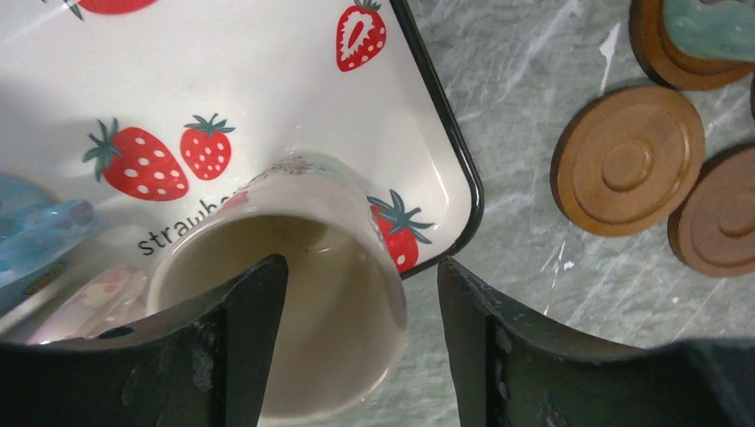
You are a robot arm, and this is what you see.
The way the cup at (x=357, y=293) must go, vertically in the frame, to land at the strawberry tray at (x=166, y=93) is up.
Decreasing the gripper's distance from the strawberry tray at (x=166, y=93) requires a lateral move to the left.
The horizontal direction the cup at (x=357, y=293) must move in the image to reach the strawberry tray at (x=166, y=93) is left.
